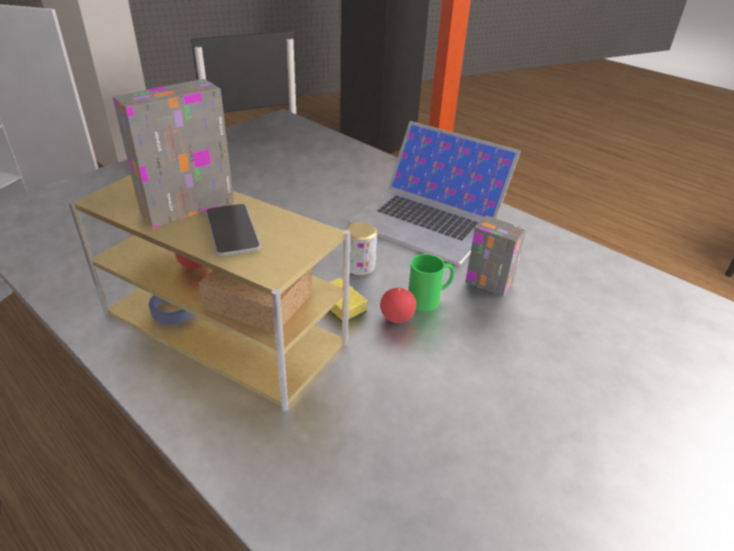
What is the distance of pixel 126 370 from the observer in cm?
111.0

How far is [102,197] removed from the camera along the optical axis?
3.574 feet

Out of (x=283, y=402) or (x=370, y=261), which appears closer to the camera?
(x=283, y=402)

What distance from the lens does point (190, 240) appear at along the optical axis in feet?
3.236

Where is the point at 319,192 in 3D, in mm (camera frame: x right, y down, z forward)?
(-141, -248, 1699)

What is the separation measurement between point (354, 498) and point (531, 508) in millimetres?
283

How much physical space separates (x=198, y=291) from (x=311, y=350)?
0.251 m

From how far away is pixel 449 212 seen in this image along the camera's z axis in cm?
160.9

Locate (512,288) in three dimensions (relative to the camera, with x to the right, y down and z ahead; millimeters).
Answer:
(348, 32, 1360)

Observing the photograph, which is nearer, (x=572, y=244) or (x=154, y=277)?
(x=154, y=277)

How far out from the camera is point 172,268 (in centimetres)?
113.7

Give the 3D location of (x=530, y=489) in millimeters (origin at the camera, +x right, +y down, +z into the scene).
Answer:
(269, 352, 934)

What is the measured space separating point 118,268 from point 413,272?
0.604 meters

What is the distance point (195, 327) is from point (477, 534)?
0.684 m

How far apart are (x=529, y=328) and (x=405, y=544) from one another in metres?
0.573

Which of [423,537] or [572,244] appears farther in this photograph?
[572,244]

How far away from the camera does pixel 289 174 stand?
5.856ft

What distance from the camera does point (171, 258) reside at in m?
1.164

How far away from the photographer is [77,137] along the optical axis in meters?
2.044

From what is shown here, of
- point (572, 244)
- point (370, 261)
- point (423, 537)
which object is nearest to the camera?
point (423, 537)

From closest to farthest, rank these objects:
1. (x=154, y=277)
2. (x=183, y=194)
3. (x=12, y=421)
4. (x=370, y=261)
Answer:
(x=183, y=194)
(x=154, y=277)
(x=370, y=261)
(x=12, y=421)

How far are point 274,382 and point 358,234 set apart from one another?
41.3cm

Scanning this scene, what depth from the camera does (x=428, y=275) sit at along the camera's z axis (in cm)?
122.1
